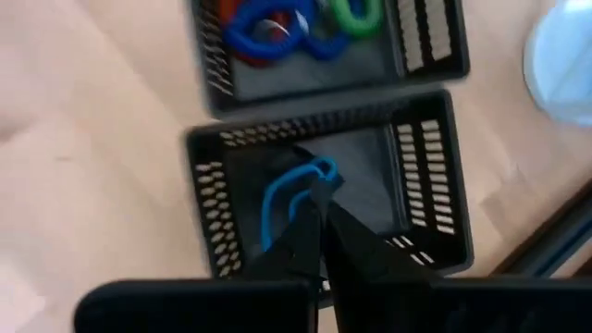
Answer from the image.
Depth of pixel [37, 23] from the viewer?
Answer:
Its depth is about 19.2 cm.
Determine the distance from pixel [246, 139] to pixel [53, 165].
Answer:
approx 13.0 cm
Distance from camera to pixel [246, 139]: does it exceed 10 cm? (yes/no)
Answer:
Yes
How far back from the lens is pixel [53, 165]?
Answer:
The camera is 19.6 cm from pixel [53, 165].
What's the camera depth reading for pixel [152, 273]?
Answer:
Around 20.8 cm.
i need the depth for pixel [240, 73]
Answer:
The camera is 21.0 cm from pixel [240, 73].
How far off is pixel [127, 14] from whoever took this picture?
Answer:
19.9 cm or so.
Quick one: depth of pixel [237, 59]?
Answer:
Depth: 20.9 cm.
